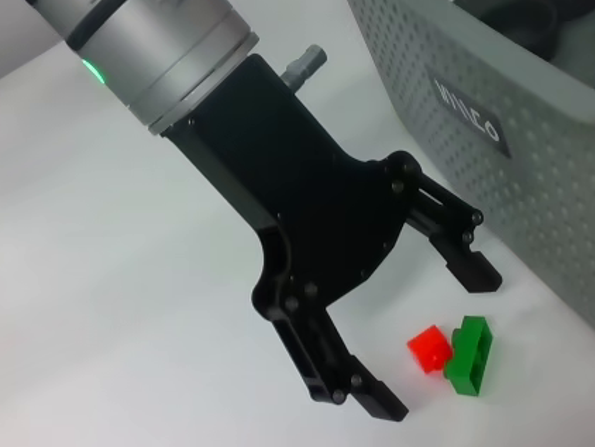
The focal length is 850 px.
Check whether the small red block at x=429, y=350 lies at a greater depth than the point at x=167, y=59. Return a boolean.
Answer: True
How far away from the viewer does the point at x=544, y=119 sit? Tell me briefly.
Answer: Somewhere near 11 inches.
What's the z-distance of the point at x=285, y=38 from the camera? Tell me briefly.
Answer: I'd say 24 inches.
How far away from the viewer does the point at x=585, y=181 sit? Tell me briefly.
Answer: It's 11 inches away.
